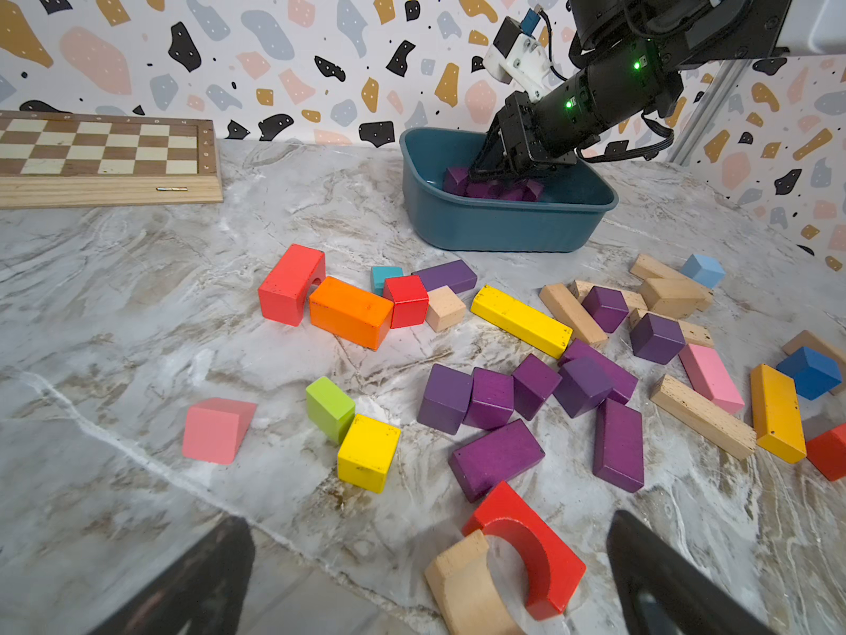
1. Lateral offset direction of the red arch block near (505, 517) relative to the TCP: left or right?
right
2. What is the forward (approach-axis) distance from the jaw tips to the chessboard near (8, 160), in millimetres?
Approx. 255 millimetres.
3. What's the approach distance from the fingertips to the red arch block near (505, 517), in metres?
About 0.06 metres, forward only.
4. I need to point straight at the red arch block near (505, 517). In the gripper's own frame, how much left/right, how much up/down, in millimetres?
The sideways and vertical offset from the gripper's axis to the red arch block near (505, 517) is 39 millimetres right and 81 millimetres down.
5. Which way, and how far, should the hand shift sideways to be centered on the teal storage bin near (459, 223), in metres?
0.03 metres right to line up with the teal storage bin near (459, 223).
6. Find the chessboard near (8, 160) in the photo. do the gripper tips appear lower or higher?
In the photo, the gripper tips appear lower than the chessboard near (8, 160).
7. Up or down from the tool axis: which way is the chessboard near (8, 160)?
For pointing at the chessboard near (8, 160), the required vertical shift in the gripper's frame is up.
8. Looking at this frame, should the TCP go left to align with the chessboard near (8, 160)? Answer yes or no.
yes
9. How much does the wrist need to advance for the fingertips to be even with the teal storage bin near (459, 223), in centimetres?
Still 30 centimetres.
